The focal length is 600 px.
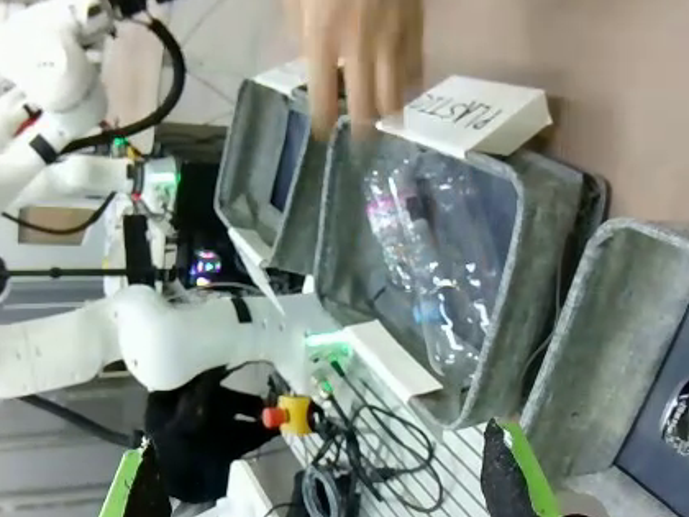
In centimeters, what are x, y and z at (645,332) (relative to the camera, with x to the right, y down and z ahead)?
(18.3, 4.0, 32.9)

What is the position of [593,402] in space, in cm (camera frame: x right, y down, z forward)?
(16.1, 8.9, 35.5)

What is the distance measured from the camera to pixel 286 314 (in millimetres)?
946

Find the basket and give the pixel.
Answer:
(596,317)

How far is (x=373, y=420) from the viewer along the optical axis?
0.887 m

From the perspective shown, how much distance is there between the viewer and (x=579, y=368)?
0.337 meters

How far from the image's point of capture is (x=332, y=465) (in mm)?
993

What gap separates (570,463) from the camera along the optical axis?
375 millimetres

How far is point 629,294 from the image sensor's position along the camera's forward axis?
0.317m

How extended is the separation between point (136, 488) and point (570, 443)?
32.7 centimetres

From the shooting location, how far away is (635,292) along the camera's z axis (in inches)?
12.47

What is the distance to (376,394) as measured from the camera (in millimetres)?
877
